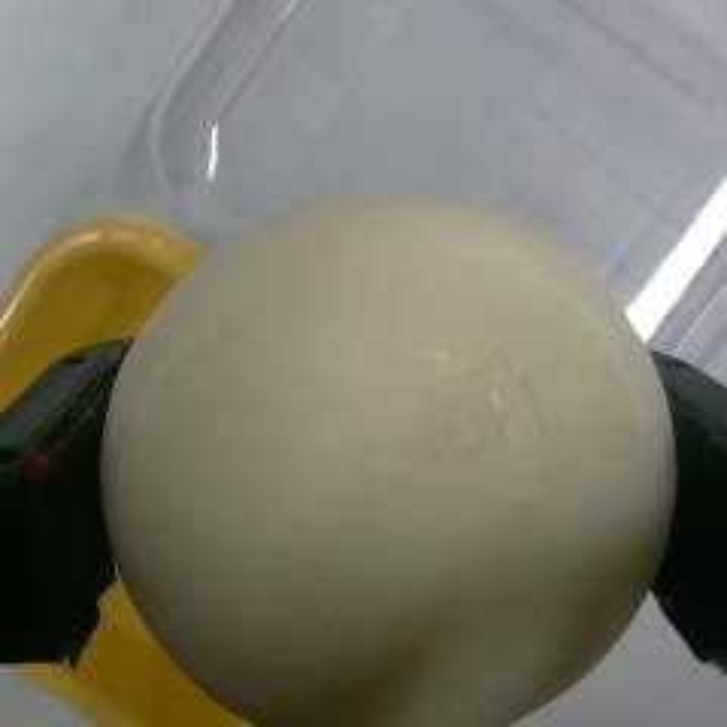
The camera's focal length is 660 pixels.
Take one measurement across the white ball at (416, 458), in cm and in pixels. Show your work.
Actual span ≈ 6.6 cm
Endpoints: (104, 458), (670, 458)
Apparent span = 670 - 104 = 566 px
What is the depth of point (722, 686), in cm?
16.8
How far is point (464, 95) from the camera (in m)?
0.16
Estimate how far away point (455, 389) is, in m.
0.07
